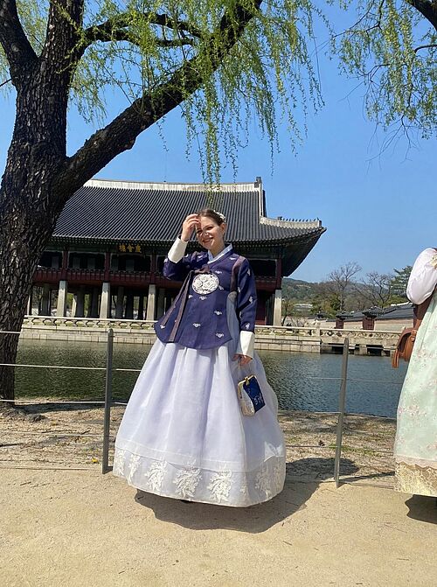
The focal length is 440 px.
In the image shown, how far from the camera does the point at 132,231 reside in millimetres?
21562

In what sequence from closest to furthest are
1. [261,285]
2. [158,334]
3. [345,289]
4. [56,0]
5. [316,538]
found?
[316,538] → [158,334] → [56,0] → [261,285] → [345,289]

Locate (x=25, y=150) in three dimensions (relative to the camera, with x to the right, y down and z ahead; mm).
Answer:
(-1690, -1249, 3828)

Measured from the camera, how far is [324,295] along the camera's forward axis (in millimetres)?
47031

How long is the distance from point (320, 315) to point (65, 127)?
37260mm

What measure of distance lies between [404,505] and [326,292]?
1842 inches

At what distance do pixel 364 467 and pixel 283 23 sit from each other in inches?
139

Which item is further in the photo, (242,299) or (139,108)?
(139,108)

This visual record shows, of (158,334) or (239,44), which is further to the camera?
(239,44)

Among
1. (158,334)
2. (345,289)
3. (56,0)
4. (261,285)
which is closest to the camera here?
(158,334)

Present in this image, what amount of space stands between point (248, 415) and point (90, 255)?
22.2 metres

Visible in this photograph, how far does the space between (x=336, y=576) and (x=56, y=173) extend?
3633 mm

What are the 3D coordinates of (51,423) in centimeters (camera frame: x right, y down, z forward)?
(-149, 116, 390)

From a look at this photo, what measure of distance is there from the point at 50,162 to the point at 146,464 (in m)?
2.91

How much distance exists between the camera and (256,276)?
69.8ft

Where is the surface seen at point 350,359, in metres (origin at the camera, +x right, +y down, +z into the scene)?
(5.09, 2.52, 16.78)

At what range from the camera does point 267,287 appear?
68.7 ft

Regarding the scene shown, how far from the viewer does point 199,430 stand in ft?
6.66

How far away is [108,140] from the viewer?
3859mm

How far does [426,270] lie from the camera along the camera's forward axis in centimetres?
213

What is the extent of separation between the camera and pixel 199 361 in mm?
2135

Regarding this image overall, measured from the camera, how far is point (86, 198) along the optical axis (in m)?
25.1

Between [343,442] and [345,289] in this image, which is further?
[345,289]
